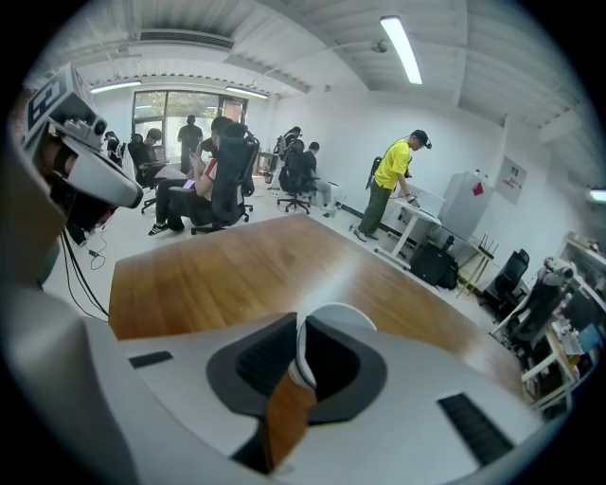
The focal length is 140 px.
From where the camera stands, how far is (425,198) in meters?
1.37

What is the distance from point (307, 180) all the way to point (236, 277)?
2265 millimetres

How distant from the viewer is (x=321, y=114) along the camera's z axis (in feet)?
9.18

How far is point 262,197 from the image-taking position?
9.358 feet

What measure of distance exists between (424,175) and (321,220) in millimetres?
1959

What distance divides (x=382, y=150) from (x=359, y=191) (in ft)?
3.07

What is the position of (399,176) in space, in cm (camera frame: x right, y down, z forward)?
(117.0, -76.7, 144.4)

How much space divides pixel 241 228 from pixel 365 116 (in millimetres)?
3371

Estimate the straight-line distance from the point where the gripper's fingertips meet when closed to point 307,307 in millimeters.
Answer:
137

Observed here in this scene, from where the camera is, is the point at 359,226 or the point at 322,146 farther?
the point at 322,146

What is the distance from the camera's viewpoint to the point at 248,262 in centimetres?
28.8

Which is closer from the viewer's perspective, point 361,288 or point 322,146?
point 361,288

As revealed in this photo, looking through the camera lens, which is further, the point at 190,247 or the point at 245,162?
the point at 245,162

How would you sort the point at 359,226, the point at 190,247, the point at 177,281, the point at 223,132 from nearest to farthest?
the point at 177,281 → the point at 190,247 → the point at 223,132 → the point at 359,226

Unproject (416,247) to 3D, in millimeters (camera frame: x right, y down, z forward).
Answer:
(1955, 124, 2065)

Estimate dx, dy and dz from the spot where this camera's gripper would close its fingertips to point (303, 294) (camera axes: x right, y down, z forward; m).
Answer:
(0.010, 0.045, 0.144)

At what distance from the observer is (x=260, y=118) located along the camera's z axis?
3835 millimetres

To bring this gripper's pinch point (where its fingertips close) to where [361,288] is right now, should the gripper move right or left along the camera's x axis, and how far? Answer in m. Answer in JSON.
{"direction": "right", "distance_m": 0.135}

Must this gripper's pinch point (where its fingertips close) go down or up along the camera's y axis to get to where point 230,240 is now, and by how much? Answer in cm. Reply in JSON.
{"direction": "up", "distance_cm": 5.4}

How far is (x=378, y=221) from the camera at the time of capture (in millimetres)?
1986

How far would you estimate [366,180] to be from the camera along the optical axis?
260.8cm

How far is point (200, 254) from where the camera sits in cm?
27.3

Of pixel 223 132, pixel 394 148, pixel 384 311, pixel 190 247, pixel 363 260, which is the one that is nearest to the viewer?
pixel 384 311

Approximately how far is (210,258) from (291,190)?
217.7cm

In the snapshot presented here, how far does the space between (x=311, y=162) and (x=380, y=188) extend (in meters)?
1.17

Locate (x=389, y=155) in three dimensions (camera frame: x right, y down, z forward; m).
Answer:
(1.088, -1.047, 1.457)

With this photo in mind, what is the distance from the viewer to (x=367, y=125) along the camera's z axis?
2.23 meters
